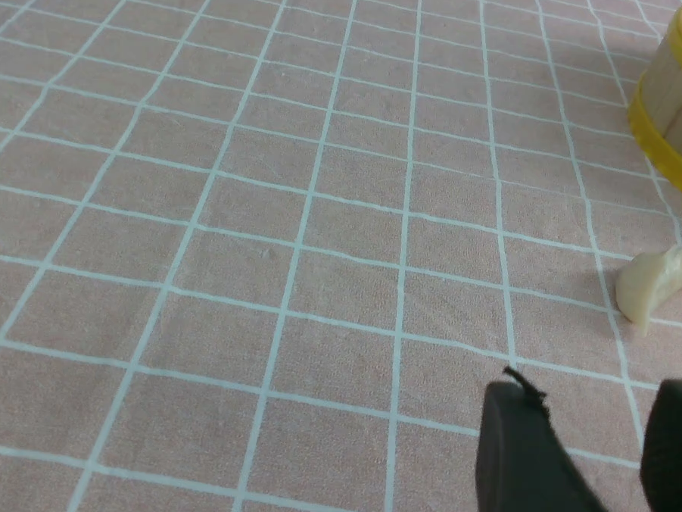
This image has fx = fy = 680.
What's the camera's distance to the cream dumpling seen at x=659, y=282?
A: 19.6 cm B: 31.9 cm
B

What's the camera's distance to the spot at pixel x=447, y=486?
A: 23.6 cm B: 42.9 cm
A

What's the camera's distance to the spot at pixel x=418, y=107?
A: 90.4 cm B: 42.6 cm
B

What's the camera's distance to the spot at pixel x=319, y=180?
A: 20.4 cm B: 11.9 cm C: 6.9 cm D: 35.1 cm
D

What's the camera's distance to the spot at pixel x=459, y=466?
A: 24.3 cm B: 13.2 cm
A

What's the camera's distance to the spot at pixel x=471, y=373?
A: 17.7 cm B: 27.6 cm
B

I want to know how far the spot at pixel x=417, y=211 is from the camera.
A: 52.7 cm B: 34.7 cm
B

